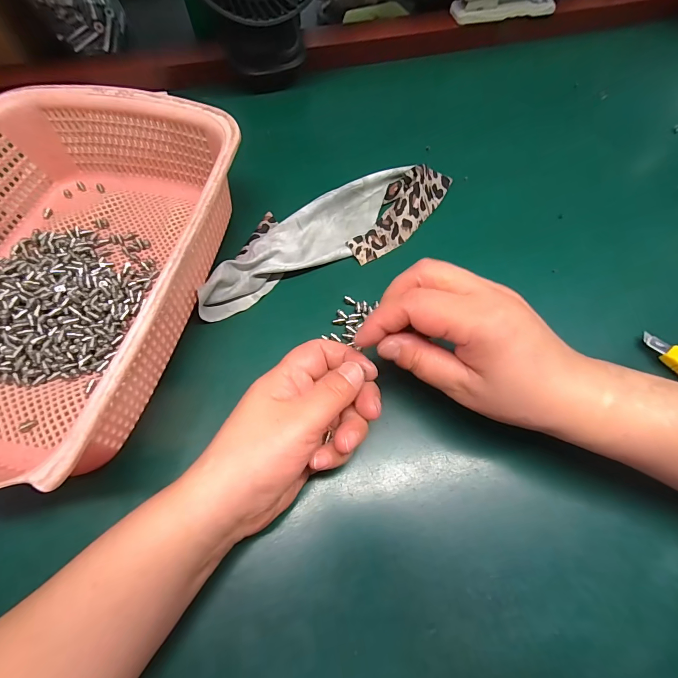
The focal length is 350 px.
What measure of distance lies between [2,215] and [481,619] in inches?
17.85

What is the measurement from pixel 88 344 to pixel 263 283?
0.134m

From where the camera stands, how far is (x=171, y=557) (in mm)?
157

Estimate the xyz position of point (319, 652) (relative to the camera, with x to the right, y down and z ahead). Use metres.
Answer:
(-0.010, 0.166, 0.188)

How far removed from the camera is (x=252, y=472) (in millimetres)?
169

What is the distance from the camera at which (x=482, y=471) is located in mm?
229

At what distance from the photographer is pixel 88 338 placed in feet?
0.850

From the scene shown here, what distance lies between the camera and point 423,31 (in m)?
0.440

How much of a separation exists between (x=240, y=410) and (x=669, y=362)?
297 mm

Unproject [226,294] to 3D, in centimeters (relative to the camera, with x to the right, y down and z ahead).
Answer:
(-8.9, -3.5, 28.0)

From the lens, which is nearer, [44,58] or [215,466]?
[215,466]

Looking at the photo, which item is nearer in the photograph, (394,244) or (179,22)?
(394,244)

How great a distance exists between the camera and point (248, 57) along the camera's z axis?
388mm

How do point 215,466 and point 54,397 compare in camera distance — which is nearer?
point 215,466

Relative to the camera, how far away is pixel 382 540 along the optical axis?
21.3 cm

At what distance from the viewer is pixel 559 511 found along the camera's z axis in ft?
0.728

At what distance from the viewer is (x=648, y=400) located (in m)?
0.179

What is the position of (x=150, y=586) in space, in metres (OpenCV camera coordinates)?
(-0.081, 0.107, 0.153)

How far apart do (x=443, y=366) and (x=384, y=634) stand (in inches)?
5.87

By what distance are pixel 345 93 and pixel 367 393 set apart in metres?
0.467

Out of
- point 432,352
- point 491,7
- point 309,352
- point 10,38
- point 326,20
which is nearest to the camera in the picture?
point 432,352

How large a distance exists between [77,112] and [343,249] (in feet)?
0.805

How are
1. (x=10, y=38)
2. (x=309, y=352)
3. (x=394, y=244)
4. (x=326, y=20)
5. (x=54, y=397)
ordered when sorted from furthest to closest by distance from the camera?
1. (x=326, y=20)
2. (x=10, y=38)
3. (x=394, y=244)
4. (x=54, y=397)
5. (x=309, y=352)
